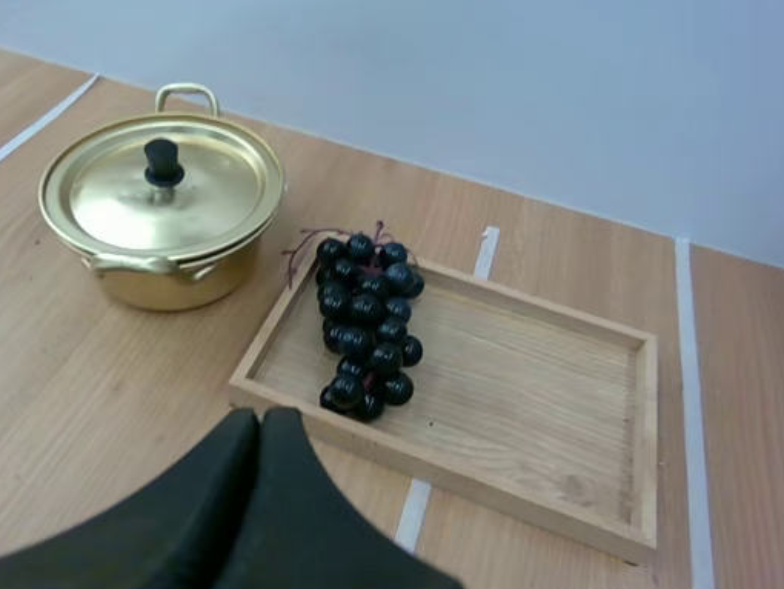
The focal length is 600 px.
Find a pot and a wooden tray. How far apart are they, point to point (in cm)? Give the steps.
Pot: pixel (165, 199), depth ≈ 40.9 cm
Wooden tray: pixel (531, 417), depth ≈ 39.1 cm
Offset in the image plane ≈ 28.6 cm
Depth offset = 40.9 - 39.1 = 1.8 cm
Straight-line distance = √(offset in the image plane² + depth offset²) = √(28.6² + 1.8²) = 28.7 cm
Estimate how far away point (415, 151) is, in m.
0.577
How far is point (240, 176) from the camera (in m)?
0.444
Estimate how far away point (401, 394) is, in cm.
36.2
